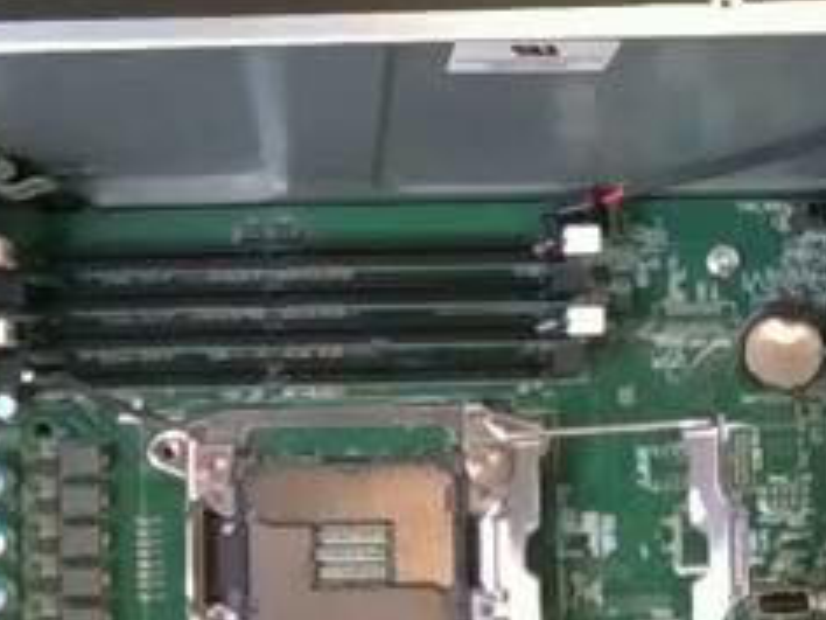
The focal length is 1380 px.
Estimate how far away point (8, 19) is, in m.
0.209
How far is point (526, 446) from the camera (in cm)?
35.0
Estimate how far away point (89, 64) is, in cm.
25.4
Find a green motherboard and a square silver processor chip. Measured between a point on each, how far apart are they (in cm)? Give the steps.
Green motherboard: pixel (449, 492), depth ≈ 35.6 cm
Square silver processor chip: pixel (362, 576), depth ≈ 35.6 cm
Offset across the image ≈ 3.1 cm
Depth offset = 35.6 − 35.6 = 0.0 cm
Straight-line distance = √(offset across the image² + depth offset²) = √(3.1² + 0.0²) = 3.1 cm
